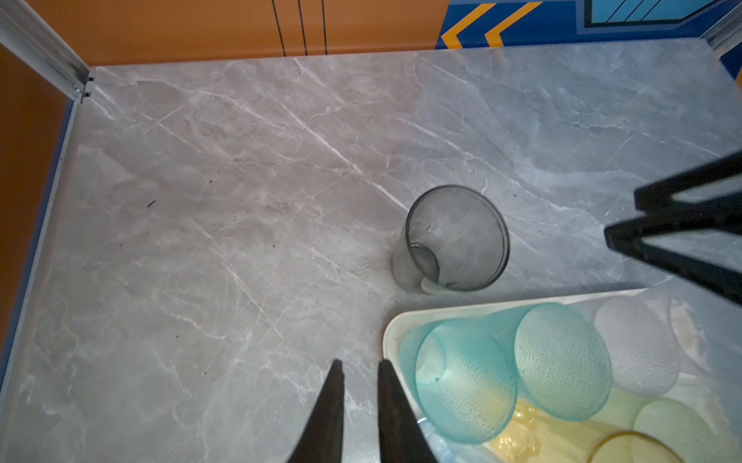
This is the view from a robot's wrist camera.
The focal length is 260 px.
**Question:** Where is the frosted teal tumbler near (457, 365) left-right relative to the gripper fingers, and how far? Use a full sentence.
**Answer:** Measured left/right from the fingertips, the frosted teal tumbler near (457, 365) sits 74 millimeters to the right.

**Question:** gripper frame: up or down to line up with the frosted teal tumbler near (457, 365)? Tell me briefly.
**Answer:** The gripper should go down.

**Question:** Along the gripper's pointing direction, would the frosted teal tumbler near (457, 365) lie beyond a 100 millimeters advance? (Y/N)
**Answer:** N

